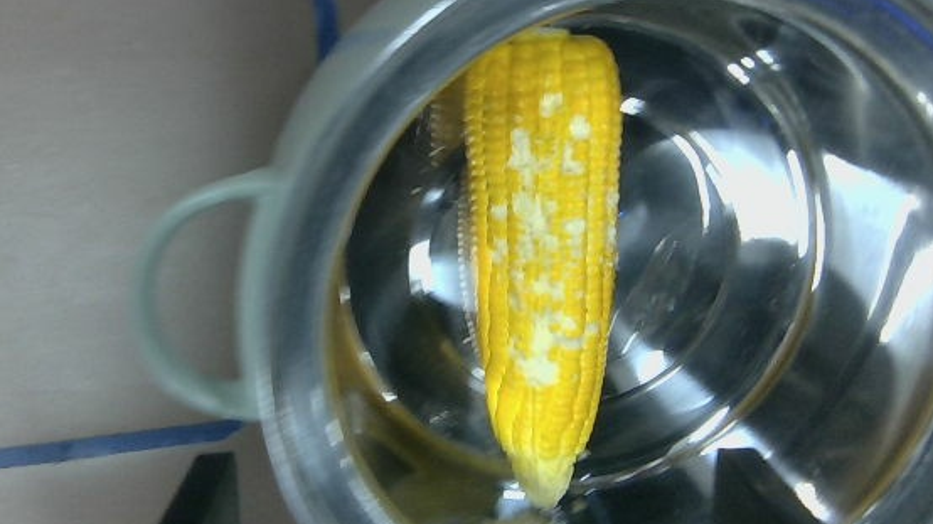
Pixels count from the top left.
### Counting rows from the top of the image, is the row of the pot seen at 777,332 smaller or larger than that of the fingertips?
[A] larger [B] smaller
[B] smaller

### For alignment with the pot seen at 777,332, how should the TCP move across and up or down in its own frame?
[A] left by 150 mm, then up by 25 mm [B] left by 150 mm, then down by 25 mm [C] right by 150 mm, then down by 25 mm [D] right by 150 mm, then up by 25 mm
[C] right by 150 mm, then down by 25 mm

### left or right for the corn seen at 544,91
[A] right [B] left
[A] right

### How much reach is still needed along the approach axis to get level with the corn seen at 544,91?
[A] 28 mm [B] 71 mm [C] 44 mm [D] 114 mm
[D] 114 mm

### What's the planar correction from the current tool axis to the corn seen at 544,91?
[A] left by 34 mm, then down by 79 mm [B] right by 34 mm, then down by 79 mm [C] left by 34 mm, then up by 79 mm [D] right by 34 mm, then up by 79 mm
[D] right by 34 mm, then up by 79 mm

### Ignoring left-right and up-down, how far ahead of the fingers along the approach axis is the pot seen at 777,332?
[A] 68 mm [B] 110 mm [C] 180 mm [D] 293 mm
[C] 180 mm

